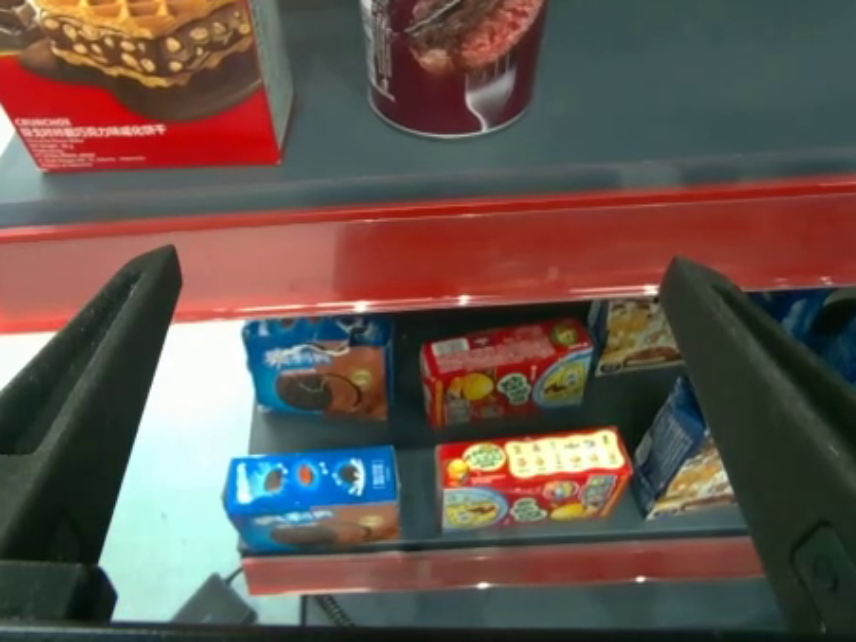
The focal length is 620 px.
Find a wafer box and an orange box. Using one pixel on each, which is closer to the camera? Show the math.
Wafer box: pixel (129, 53), depth ≈ 18.6 cm
Orange box: pixel (525, 480), depth ≈ 46.0 cm
Depths: 18.6 < 46.0
Answer: wafer box
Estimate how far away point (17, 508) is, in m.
0.071
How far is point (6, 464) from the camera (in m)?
0.076
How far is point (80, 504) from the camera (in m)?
0.086
